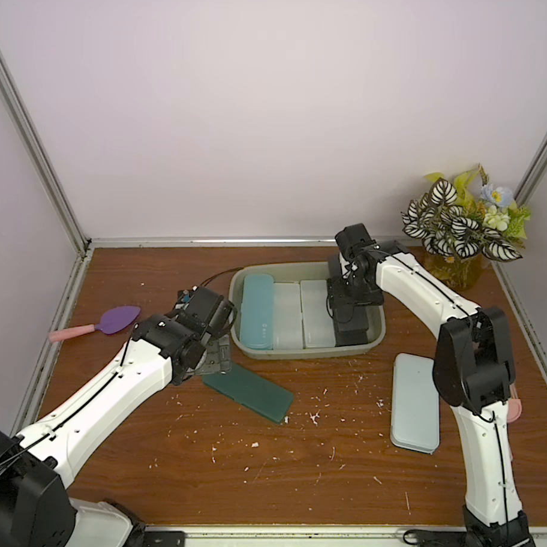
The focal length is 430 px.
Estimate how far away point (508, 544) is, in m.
0.653
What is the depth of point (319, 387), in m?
0.952
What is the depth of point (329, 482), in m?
0.835
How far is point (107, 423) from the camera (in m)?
0.481
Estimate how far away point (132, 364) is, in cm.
52.7
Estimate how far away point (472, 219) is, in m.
0.889
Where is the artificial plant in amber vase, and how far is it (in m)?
(461, 222), 0.889 m
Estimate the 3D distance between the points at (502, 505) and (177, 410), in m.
0.611
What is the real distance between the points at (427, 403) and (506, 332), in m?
0.360
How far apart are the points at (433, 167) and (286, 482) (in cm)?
81.1
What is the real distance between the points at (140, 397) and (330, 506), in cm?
47.6
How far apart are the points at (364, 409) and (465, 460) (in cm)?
27.0
